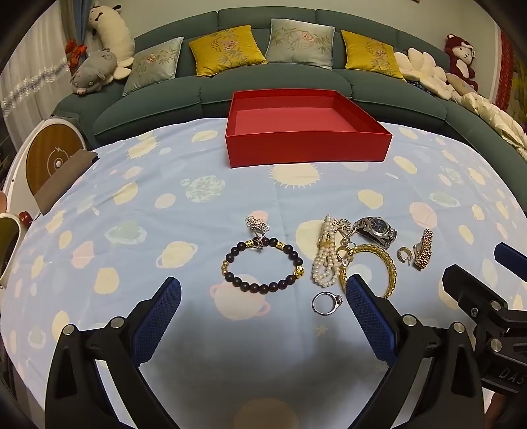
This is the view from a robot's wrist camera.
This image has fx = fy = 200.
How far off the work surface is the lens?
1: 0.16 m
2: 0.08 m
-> 1: 0.16 m
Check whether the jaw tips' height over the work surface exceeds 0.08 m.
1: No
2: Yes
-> 1: No
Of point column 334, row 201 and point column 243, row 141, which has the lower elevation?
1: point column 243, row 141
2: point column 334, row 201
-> 2: point column 334, row 201
